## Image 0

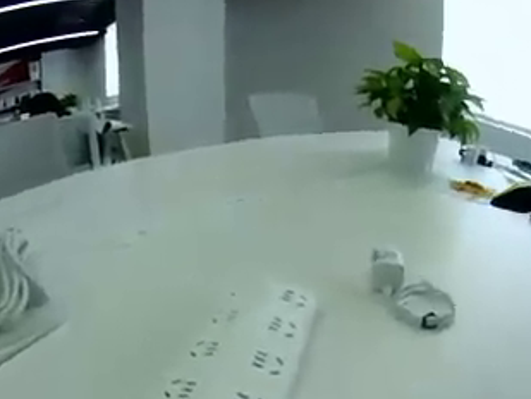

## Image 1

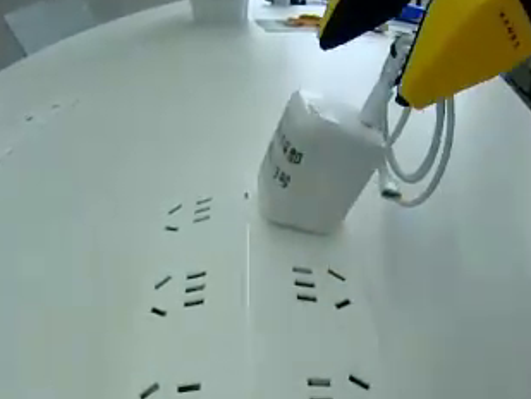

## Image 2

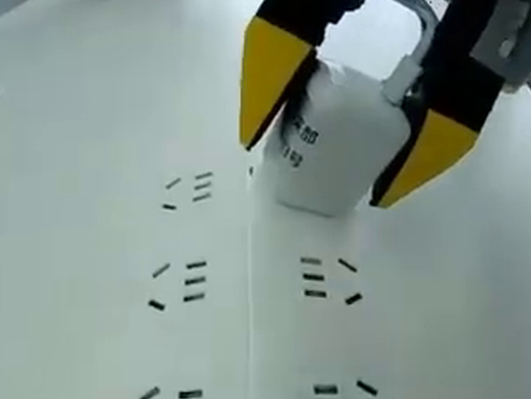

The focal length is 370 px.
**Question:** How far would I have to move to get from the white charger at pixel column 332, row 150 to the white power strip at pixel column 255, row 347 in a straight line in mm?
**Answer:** Roughly 65 millimeters.

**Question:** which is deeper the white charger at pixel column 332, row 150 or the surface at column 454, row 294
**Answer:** That's the surface at column 454, row 294.

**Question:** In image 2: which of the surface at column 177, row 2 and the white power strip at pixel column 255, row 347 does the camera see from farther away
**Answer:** The surface at column 177, row 2, it's more distant.

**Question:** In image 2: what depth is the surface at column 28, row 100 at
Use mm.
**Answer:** Approximately 287 millimeters.

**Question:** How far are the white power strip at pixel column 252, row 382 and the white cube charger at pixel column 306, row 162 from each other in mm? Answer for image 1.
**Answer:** Somewhere around 77 millimeters.

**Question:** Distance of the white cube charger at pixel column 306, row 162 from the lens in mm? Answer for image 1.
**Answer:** 130 millimeters or so.

